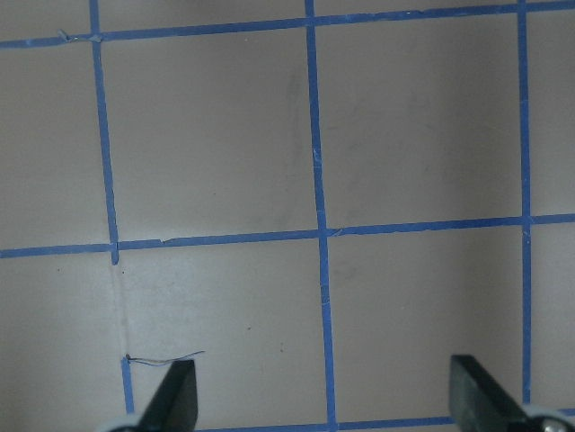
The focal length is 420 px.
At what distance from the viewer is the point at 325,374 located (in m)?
0.506

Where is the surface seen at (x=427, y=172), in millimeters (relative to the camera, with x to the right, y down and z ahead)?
(159, -50, 481)

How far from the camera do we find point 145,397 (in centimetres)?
51.0

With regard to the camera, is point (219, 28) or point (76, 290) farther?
point (76, 290)

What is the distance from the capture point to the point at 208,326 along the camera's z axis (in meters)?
0.502

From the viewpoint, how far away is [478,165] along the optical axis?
1.575 feet

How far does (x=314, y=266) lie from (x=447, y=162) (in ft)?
0.642

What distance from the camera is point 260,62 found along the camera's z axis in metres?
0.471

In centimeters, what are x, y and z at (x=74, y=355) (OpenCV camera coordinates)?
(-26.2, 16.9, 50.7)

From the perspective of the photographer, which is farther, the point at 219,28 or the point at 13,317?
the point at 13,317

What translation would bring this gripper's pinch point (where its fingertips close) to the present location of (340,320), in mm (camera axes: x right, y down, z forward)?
(49, 67, 339)

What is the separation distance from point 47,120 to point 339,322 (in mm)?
414

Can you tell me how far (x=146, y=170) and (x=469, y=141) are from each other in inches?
14.66

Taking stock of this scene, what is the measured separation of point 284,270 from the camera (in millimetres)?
494

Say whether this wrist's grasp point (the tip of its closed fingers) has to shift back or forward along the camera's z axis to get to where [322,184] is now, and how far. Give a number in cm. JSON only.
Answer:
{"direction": "forward", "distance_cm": 32.4}

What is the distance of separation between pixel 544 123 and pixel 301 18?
0.300 m

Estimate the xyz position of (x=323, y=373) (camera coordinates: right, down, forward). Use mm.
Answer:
(42, 191, 506)

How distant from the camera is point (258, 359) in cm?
50.5

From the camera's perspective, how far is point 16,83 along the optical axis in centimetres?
47.6

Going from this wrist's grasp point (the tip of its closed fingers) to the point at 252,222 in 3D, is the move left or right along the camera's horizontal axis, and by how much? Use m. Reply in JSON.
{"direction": "left", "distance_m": 0.054}

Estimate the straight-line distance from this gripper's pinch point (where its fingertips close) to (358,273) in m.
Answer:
0.341

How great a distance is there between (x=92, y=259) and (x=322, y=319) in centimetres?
28.2

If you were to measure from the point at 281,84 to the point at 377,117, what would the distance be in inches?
4.55

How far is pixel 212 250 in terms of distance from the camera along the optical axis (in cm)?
49.3
